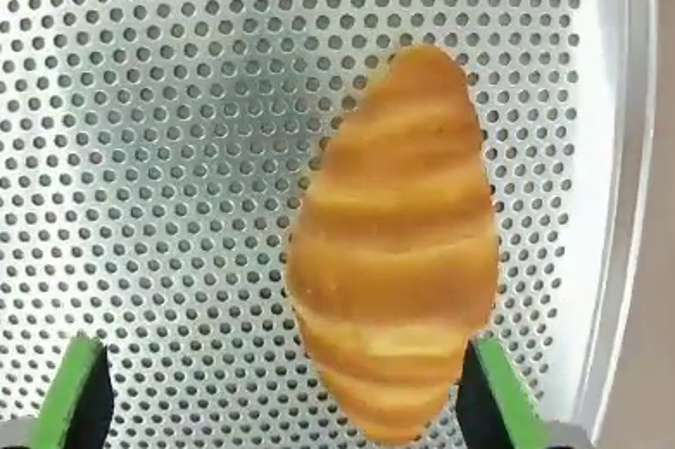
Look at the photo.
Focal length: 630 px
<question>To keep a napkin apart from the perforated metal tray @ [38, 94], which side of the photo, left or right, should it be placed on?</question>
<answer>right</answer>
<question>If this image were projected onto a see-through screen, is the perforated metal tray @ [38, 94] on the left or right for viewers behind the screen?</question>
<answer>right</answer>
